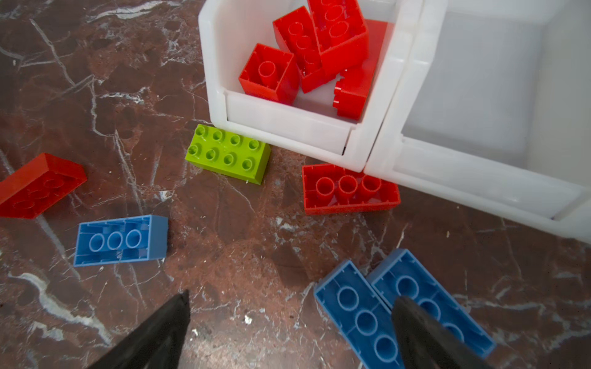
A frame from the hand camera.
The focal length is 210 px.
Someone behind the camera has a finger on the studded blue lego at 126,240. Should I tell them to slide it left or right to reach the red lego at 339,190?
=> Right
If a robot asked for the item further left, in the camera's view, chose wrongly, which did it take, the lime brick at 220,151 or the studded blue lego at 126,240?
=> The lime brick
In the camera image, which way does the gripper travel when it goes straight from the lime brick at 220,151 over to the red lego at 339,190: right or left?
=> Right
With image rows numbered from the top starting at zero, is the row number of the studded blue lego at 126,240 smaller than that of the lime brick at 220,151?
=> No
